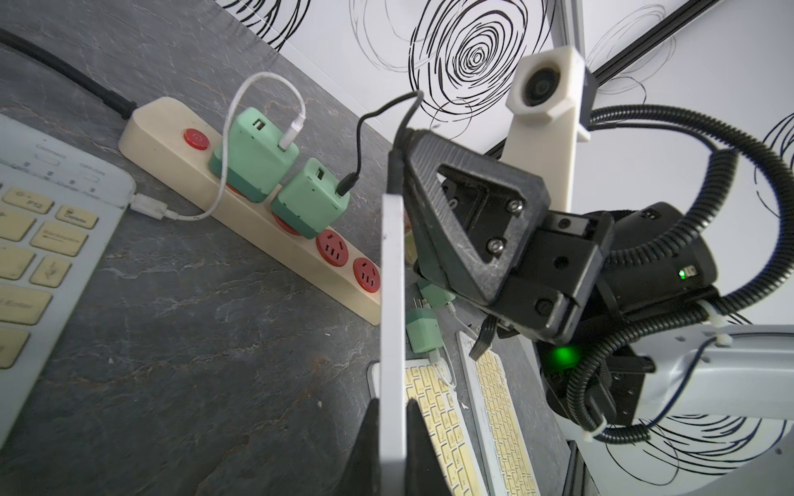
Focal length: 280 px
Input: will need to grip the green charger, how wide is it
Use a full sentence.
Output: The estimated width of the green charger is 4.9 cm.
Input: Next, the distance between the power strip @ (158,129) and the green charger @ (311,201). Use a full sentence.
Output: A string stretched from the power strip to the green charger would measure 10.2 cm.
